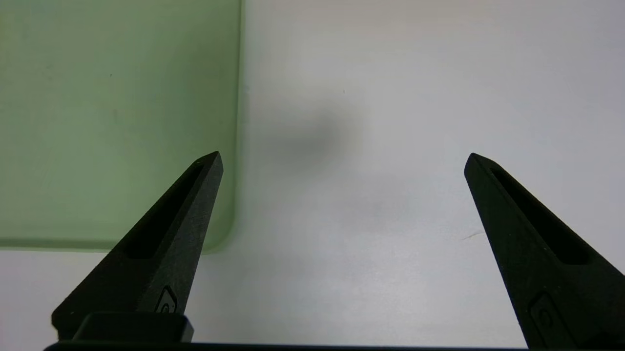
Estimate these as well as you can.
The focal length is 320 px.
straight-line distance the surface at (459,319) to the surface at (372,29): 25.9cm
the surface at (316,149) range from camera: 26.9cm
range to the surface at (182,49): 26.8cm
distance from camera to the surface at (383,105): 27.0cm
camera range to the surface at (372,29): 27.0cm
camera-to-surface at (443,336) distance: 26.7cm
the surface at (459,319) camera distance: 26.7cm
